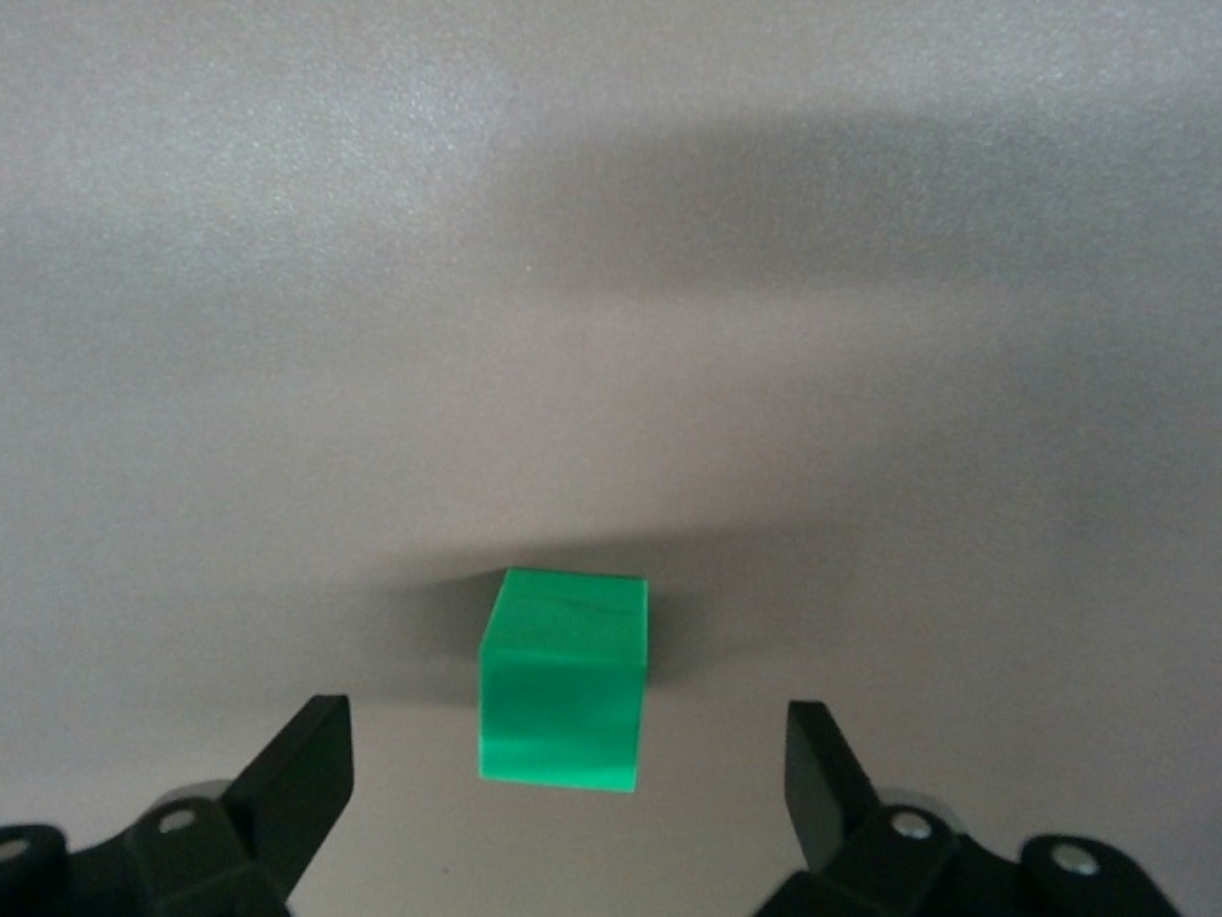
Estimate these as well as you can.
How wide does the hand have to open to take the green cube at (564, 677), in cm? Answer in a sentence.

The green cube at (564, 677) measures 3.2 cm across.

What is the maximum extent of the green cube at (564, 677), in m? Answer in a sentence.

Along its longest axis, the green cube at (564, 677) measures 0.046 m.

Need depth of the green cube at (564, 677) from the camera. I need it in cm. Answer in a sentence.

The estimated depth of the green cube at (564, 677) from the camera is 14.6 cm.

